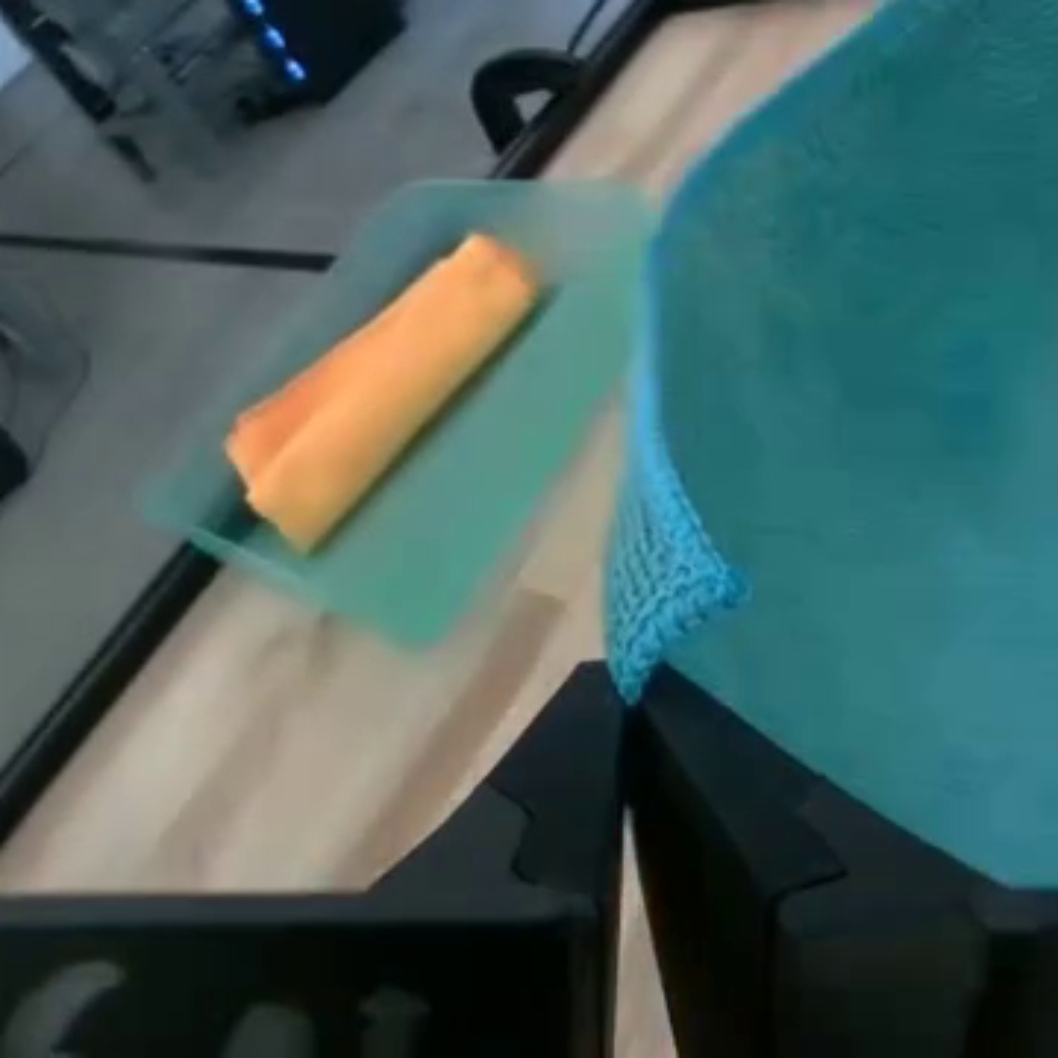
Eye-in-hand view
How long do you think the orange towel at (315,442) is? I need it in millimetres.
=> ~197 mm
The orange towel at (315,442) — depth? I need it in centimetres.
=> ~49.3 cm
